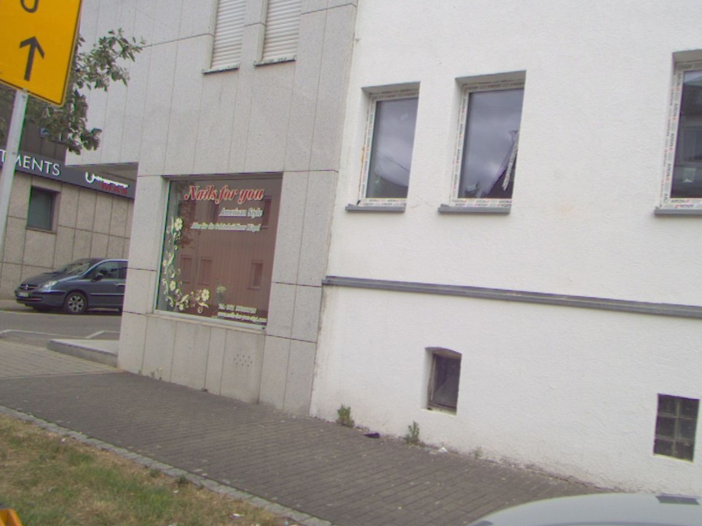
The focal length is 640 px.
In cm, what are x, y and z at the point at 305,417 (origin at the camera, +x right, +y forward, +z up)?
(-53, 746, -174)

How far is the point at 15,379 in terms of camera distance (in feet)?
28.1

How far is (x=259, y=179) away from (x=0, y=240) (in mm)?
16249

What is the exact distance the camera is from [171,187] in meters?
9.73

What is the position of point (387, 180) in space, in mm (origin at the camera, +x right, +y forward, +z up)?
(475, 8216, 991)

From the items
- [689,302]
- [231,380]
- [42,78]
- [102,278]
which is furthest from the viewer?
[102,278]

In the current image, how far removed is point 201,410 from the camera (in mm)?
7551

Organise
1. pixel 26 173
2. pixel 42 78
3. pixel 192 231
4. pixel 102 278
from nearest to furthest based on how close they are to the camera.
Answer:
pixel 42 78 → pixel 192 231 → pixel 102 278 → pixel 26 173

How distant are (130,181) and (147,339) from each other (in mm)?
3475

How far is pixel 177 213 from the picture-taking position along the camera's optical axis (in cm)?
991

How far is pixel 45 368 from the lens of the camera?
9461mm

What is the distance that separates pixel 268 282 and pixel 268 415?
1.82 metres

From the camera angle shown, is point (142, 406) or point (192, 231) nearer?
point (142, 406)

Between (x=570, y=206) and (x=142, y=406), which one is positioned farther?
(x=142, y=406)

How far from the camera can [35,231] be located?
73.3ft

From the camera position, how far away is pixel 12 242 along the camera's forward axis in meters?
21.8

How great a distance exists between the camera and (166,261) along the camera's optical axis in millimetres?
9672

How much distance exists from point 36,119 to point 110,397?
3.48 m

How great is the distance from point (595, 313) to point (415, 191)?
2361mm

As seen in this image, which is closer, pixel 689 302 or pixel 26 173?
pixel 689 302

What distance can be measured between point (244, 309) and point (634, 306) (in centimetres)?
509

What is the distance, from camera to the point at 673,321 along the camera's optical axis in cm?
521

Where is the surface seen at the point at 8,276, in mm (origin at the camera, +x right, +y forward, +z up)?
(-10812, 21732, -486)
